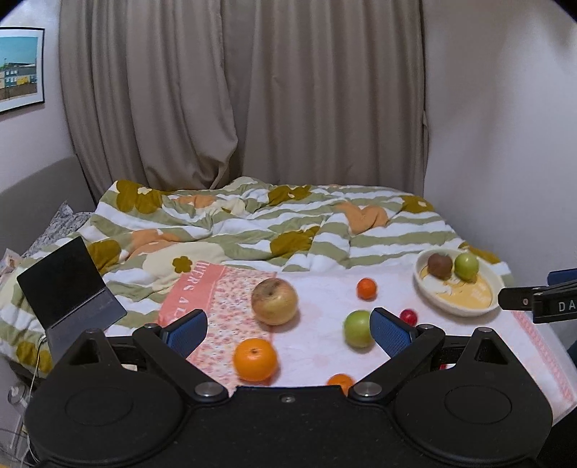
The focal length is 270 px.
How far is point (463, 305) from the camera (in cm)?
40.6
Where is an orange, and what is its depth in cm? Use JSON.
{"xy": [255, 361], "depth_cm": 30.7}
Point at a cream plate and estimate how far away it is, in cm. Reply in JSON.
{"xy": [478, 299], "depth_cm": 41.4}
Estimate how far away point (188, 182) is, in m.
1.418
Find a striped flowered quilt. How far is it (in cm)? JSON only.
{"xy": [145, 236], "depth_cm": 93.5}
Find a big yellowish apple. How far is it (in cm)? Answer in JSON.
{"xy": [273, 299], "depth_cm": 38.0}
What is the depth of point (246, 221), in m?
1.046
